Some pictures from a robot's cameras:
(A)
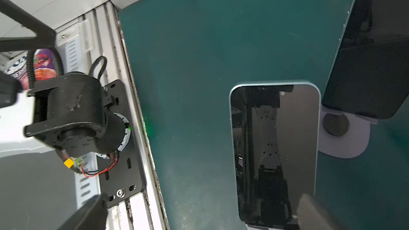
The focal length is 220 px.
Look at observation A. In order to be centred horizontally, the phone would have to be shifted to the left.
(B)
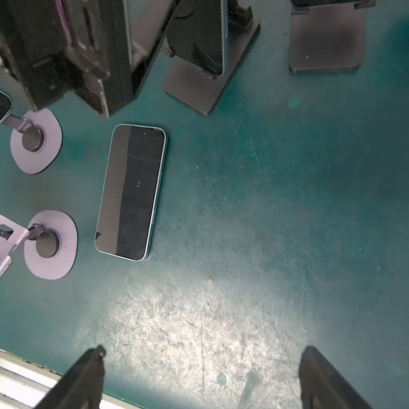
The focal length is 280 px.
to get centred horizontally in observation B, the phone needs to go right.
